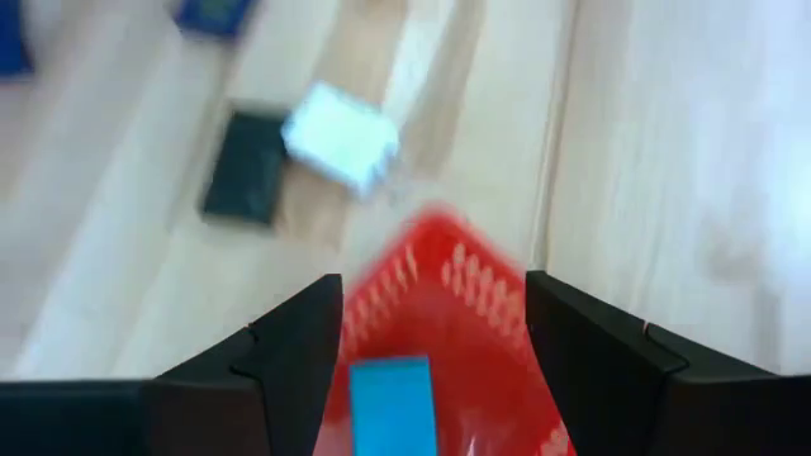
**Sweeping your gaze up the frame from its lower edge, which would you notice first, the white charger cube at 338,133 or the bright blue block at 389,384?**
the bright blue block

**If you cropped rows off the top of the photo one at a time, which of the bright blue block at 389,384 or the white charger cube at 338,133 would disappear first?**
the white charger cube

